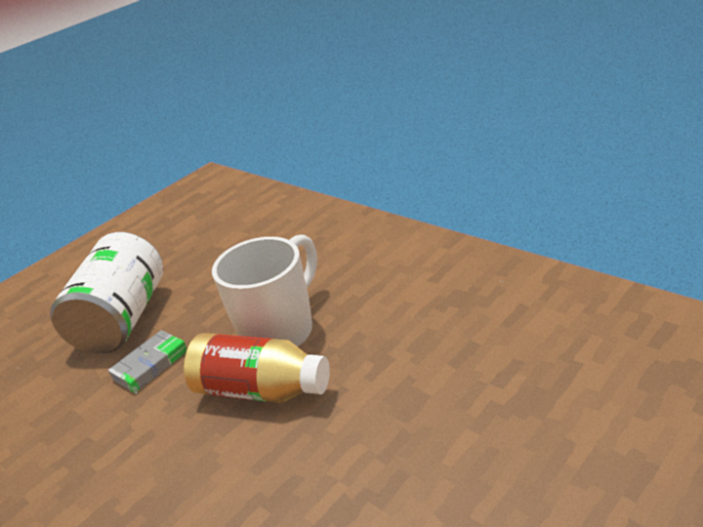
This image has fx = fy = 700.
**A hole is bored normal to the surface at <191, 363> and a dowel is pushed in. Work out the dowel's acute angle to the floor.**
44°

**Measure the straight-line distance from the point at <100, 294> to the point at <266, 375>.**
19.5 cm

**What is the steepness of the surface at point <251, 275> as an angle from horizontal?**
87°

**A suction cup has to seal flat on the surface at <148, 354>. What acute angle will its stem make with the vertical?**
0°

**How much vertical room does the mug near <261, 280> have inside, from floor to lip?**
7.8 cm

